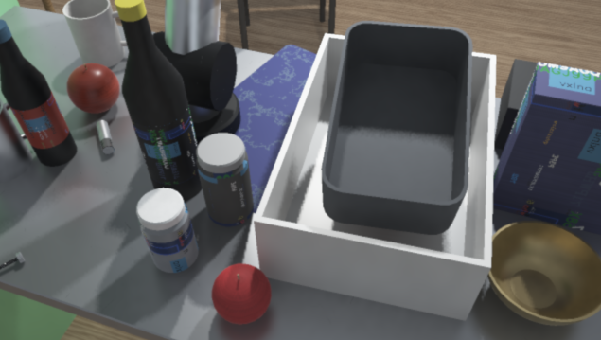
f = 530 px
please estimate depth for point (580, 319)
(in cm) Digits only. 59.0
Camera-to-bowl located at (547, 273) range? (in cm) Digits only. 68.5
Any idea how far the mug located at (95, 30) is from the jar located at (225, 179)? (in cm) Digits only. 46.1
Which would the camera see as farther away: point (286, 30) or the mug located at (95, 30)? point (286, 30)
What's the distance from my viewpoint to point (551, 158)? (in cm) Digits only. 66.7
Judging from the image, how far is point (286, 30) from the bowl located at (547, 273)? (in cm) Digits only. 219.1
